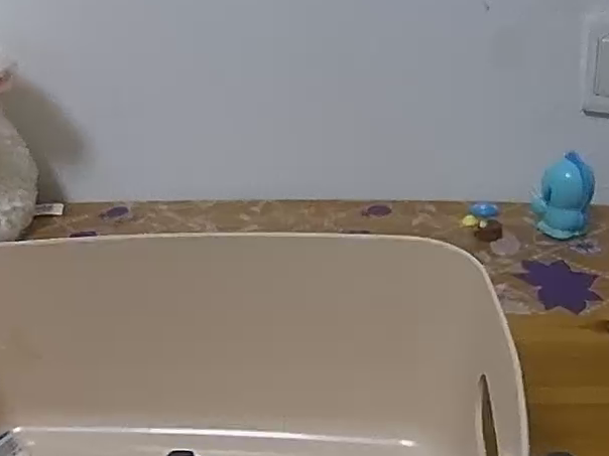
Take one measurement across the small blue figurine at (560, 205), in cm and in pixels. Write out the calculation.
Physical span: about 7.2 cm
Opposite edges: (554, 237), (571, 152)
Apparent span = sqrt((571 - 554)^2 + (237 - 152)^2) = 87 px
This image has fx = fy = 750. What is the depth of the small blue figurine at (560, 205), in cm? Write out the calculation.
Distance from the camera = focal length * physical span / apparent span = 750 * 7.2 / 87 = 62.1 cm
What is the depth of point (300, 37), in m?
0.620
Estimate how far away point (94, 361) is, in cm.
38.1
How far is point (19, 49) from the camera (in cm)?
62.6
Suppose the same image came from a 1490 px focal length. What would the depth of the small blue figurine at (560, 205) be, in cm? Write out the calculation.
Distance from the camera = focal length * physical span / apparent span = 1490 * 7.2 / 87 = 123.3 cm
